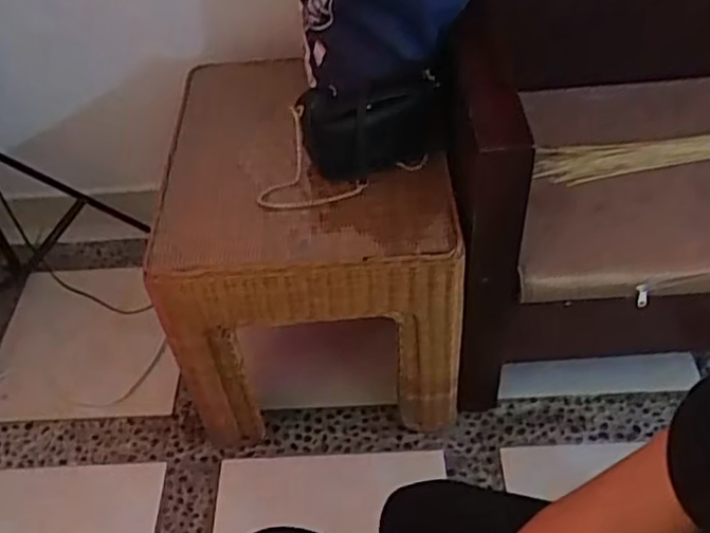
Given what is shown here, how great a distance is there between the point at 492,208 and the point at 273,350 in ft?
1.799

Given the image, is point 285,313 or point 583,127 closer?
point 285,313

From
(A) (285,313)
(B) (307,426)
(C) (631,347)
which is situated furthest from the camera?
(B) (307,426)

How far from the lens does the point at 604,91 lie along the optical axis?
1310mm

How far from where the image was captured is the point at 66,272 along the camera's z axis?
5.133 feet

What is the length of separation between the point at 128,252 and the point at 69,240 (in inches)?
5.66

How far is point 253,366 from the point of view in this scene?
4.364 feet

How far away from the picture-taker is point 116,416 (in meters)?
1.363

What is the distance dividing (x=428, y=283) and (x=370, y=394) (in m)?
0.501

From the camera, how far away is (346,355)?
137.2cm

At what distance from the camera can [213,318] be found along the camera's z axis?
103.6 centimetres

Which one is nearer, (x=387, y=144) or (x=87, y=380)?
(x=387, y=144)

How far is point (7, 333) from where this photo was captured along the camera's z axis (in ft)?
4.830

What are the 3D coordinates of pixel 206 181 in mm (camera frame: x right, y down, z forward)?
(-276, -159, 1337)

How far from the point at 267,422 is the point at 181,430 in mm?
162

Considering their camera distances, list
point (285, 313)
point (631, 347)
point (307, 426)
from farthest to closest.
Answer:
point (307, 426)
point (631, 347)
point (285, 313)

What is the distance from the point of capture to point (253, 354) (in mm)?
1311

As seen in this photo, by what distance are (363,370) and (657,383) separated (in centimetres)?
54.0

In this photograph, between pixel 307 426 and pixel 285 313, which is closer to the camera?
pixel 285 313

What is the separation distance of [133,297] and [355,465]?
609 mm

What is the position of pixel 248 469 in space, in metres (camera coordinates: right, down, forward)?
(-0.189, 0.358, 1.261)

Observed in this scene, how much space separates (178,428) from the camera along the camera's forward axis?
1329 mm

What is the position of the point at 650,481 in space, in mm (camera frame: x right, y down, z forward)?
(146, 107, 355)
